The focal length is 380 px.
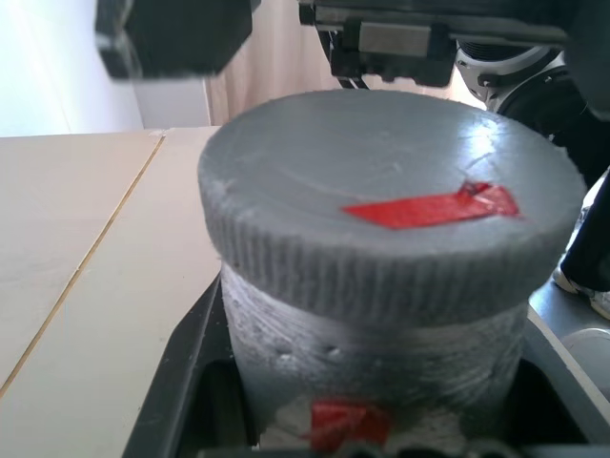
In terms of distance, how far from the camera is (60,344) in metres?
0.271

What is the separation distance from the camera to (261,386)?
60 millimetres

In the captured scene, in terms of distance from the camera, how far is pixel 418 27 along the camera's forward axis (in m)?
0.078

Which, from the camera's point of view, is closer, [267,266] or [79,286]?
[267,266]

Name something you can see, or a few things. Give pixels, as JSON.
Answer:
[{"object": "jar", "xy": [372, 366]}]

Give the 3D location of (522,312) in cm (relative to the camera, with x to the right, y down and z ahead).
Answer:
(3.6, 1.4, 6.1)

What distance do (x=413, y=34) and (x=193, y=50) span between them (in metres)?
0.045

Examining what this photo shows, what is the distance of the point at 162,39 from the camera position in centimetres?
6.6

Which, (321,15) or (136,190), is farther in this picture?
(136,190)

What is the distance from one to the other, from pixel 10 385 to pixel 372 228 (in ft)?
0.986

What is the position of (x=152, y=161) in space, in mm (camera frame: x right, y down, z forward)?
(-222, -98, 538)

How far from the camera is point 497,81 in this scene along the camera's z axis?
243mm

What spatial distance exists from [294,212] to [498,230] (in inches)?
1.11

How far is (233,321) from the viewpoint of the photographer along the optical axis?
61mm

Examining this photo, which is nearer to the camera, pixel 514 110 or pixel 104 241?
pixel 514 110

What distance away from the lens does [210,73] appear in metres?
0.079

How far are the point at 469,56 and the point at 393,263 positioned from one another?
0.784 feet

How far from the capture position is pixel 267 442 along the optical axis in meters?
0.064
